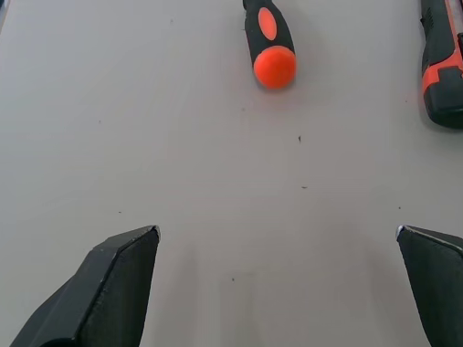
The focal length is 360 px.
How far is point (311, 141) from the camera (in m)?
0.172
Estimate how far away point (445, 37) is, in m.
0.177
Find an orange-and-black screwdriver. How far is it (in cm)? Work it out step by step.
Location: (271, 47)
Endpoints: (248, 47), (290, 38)
Size in the image = sqrt((290 - 248)^2 + (47 - 38)^2) = 43 px
True size: about 2.2 cm
Depth = focal length * true size / size in the image = 360 * 2.2 / 43 = 18.4 cm
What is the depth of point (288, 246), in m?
0.149
